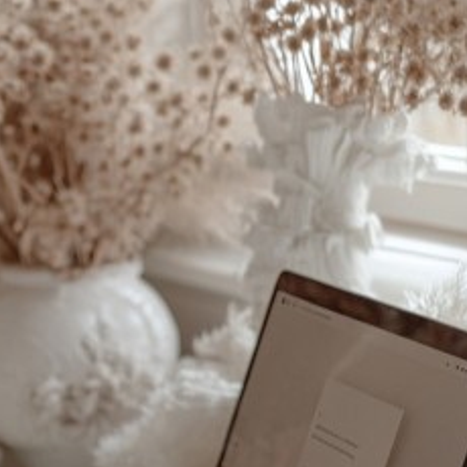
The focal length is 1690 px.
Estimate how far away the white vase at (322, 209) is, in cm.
132.8
